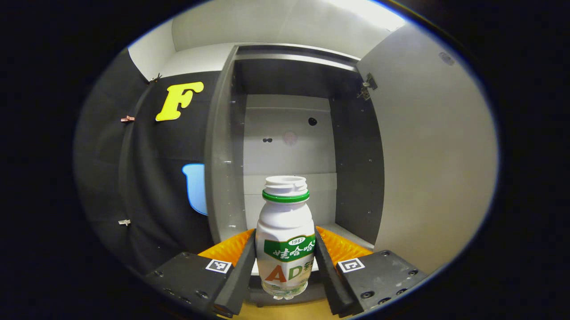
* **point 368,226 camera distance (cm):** 31.3
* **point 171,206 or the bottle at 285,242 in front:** bottle at 285,242
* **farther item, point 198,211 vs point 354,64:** point 198,211
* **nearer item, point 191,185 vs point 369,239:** point 369,239
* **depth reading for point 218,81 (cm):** 22.4
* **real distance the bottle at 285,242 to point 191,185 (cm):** 68.9
